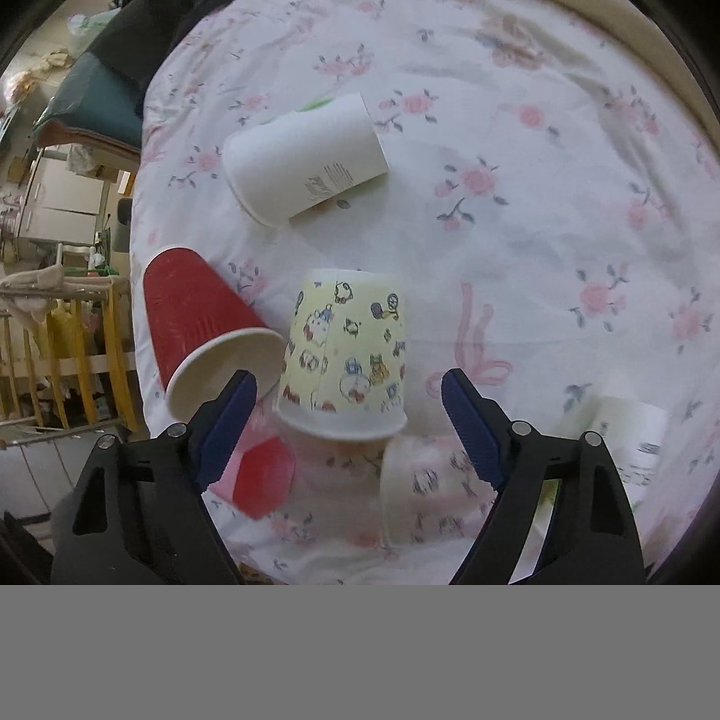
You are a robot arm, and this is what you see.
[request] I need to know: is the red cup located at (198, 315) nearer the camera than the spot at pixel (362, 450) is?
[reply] yes
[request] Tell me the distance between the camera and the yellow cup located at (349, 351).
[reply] 0.111 meters, roughly.
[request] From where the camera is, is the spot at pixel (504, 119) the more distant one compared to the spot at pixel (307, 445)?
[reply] no
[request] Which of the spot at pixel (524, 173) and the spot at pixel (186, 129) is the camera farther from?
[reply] The more distant is the spot at pixel (186, 129).
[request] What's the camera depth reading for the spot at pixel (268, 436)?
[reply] Around 0.174 meters.
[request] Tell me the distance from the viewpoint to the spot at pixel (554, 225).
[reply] I'd estimate 0.123 meters.
